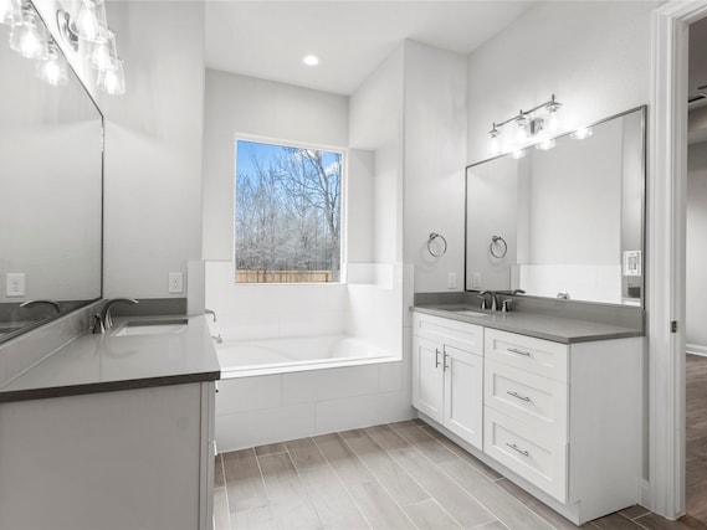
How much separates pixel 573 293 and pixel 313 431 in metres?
1.86

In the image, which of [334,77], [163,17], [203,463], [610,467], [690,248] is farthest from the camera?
[690,248]

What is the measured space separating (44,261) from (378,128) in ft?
8.96

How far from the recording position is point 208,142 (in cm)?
323

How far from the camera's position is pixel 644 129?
1916 millimetres

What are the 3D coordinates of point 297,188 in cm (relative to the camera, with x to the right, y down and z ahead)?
(-57, -77, 375)

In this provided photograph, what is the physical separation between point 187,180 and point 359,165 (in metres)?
2.01

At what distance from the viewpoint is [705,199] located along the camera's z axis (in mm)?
4937

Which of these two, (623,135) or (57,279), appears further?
(623,135)

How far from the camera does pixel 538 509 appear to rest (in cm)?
184

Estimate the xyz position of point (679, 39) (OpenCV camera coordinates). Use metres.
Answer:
(1.52, -1.06, 1.83)

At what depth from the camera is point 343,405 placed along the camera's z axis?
2659 mm

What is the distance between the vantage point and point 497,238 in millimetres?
2849

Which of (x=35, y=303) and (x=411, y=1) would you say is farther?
(x=411, y=1)

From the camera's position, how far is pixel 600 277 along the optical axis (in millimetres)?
2145

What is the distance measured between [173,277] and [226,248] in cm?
119

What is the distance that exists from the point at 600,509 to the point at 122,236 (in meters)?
2.78

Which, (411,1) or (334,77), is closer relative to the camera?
(411,1)

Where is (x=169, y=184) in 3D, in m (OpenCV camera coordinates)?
(-1.09, -0.48, 2.18)

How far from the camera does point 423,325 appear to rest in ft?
9.17

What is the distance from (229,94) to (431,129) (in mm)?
1808

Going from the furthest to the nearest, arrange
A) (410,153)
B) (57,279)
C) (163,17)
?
(410,153), (163,17), (57,279)

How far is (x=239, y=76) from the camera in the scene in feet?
11.0
